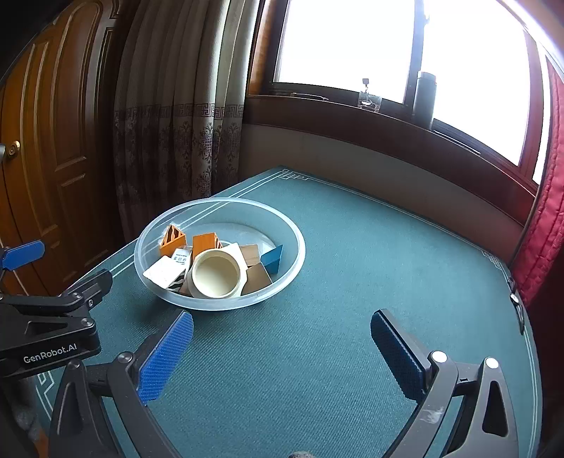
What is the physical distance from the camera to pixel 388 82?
48.9 cm

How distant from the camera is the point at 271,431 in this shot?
0.131m

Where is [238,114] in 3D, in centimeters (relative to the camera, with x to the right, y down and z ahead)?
(-15.8, -46.9, 65.3)

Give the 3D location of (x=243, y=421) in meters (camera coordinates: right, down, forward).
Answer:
(-0.033, 0.144, 0.136)

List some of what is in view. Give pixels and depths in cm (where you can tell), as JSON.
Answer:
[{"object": "orange striped wedge", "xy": [173, 241], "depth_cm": 25.5}, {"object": "clear plastic bowl", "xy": [296, 261]}, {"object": "red cloth", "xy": [543, 240]}, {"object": "dark bottle", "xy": [425, 95], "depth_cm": 40.4}, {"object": "green mat", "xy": [388, 264], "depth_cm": 32.2}, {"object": "cream round tub", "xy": [217, 275], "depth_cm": 21.9}]

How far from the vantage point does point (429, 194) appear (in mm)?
513

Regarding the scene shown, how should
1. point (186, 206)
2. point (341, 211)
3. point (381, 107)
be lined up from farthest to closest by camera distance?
point (381, 107) → point (341, 211) → point (186, 206)

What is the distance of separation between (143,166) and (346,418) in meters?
1.021

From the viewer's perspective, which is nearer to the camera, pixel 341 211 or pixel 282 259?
pixel 282 259

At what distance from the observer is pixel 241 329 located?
21.0 centimetres

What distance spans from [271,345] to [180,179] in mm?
789

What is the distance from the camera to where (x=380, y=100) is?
490 millimetres

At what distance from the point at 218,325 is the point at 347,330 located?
140mm

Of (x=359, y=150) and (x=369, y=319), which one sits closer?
(x=369, y=319)

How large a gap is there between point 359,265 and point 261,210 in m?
0.178

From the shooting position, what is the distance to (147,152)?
2.356 feet

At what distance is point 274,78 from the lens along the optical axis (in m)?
0.638

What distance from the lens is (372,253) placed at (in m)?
0.342
